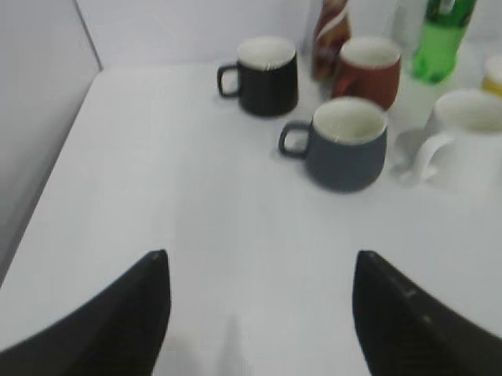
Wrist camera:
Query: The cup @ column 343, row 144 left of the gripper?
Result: no
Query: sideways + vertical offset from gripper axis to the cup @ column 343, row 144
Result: 9.0 cm to the right, then 3.8 cm down.
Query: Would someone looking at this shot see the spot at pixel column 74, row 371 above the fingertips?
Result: No.
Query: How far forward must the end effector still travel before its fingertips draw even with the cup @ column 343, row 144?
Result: About 27.4 cm.
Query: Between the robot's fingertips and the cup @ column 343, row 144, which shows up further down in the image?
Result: The robot's fingertips.
